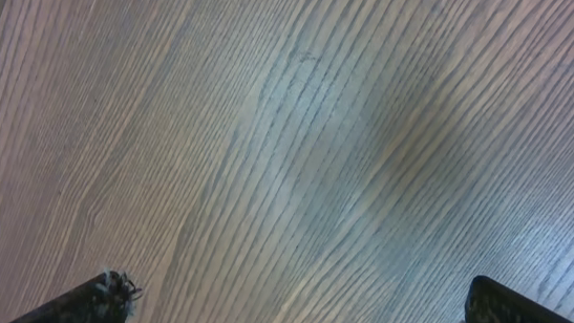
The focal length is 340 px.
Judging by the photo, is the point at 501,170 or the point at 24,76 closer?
the point at 501,170

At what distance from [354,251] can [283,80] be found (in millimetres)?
161

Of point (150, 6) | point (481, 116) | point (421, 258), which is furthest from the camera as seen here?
point (150, 6)

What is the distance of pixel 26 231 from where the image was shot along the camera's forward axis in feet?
1.198

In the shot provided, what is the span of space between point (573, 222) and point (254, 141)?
269 millimetres

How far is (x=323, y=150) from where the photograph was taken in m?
0.291

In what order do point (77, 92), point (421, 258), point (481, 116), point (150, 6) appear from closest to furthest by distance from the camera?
point (481, 116)
point (421, 258)
point (150, 6)
point (77, 92)

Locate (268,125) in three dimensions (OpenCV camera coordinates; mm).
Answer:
(-16, -31, 299)

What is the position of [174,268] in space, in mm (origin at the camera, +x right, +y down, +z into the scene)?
(-109, 105, 335)

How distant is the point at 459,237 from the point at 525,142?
0.092 m

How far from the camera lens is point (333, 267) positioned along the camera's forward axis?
30.2 centimetres

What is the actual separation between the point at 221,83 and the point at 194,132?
0.051 metres

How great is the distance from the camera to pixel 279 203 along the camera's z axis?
305mm

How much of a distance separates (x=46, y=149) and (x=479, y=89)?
0.403 metres

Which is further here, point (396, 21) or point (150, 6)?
point (150, 6)

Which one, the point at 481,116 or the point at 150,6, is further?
the point at 150,6

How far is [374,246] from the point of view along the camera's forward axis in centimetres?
29.2

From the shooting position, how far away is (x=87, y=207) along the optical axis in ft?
1.137

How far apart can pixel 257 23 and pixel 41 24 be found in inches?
8.35

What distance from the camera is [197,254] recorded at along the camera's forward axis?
32.8 cm

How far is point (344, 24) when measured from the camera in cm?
27.6

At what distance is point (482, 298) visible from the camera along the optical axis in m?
0.084

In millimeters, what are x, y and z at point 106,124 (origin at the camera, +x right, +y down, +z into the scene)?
(-171, -35, 331)
